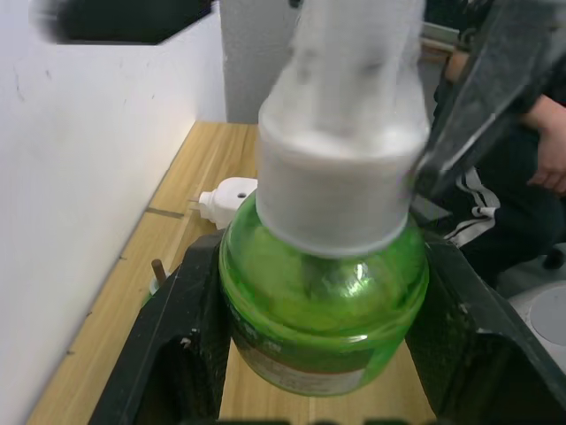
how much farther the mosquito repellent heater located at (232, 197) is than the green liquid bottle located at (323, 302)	11.8 inches
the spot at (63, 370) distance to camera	11.1 inches
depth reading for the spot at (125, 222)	14.7 inches
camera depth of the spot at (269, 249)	2.4 inches
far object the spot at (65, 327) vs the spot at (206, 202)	the spot at (206, 202)
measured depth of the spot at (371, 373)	2.7 inches
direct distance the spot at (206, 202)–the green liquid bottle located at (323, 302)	13.2 inches
